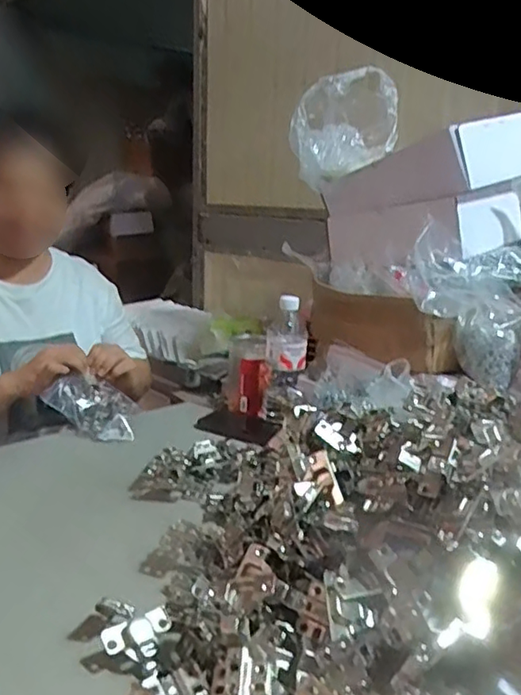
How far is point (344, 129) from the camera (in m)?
1.056
